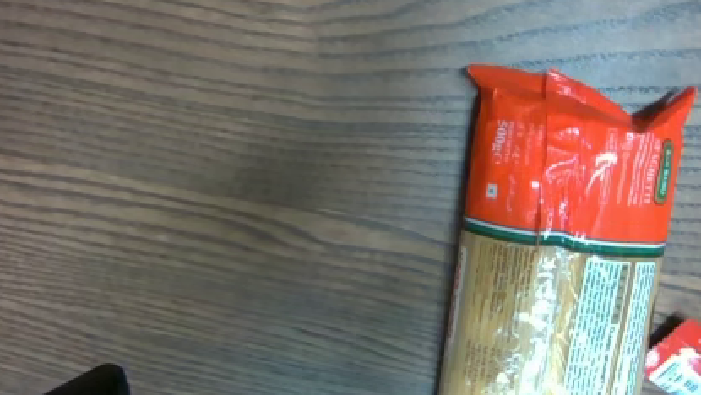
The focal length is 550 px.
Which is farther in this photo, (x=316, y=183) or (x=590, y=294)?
(x=316, y=183)

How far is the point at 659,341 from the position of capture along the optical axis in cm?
23.4

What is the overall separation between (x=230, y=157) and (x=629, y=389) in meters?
0.20

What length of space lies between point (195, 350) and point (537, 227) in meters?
0.17

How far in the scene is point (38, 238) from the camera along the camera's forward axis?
0.27 m

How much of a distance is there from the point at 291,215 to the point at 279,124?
0.04m

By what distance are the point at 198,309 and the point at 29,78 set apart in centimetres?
12.9

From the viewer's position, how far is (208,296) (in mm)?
262

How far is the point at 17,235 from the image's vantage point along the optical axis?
272 mm

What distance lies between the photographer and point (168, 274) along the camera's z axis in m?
0.26

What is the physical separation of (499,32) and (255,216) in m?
0.14

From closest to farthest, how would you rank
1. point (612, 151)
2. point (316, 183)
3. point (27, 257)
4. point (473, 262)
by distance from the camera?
point (612, 151)
point (473, 262)
point (316, 183)
point (27, 257)

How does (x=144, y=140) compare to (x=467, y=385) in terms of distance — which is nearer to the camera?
(x=467, y=385)

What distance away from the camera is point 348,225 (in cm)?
24.9

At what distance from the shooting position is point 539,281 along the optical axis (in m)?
0.20

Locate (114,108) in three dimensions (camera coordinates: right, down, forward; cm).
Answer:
(-10.5, -4.0, 25.9)

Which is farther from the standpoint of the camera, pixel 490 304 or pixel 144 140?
pixel 144 140

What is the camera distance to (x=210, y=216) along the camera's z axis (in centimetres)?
25.8

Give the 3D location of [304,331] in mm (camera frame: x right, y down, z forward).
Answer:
(-20, 62, 258)

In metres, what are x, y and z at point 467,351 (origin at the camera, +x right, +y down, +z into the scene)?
(0.049, 0.064, 0.223)

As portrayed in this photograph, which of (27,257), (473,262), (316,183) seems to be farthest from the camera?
(27,257)

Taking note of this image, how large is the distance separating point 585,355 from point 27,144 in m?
0.26

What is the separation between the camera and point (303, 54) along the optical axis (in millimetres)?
244
